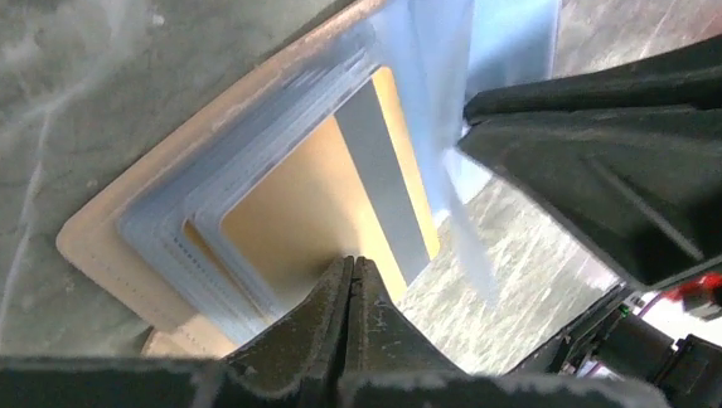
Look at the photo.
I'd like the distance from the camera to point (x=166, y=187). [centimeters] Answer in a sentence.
Looking through the camera, point (x=166, y=187) is about 11.5 cm away.

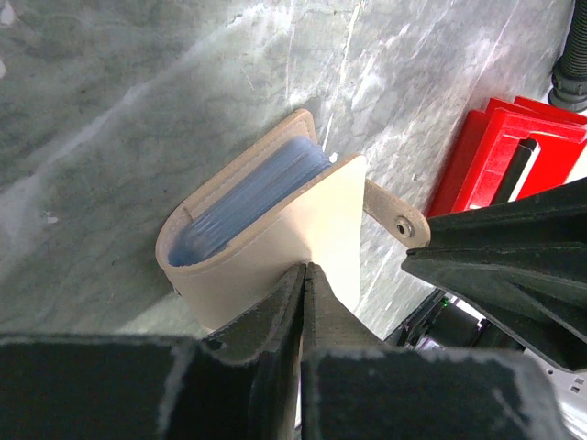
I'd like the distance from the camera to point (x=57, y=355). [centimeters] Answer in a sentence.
Looking through the camera, point (x=57, y=355) is about 3.5 cm away.

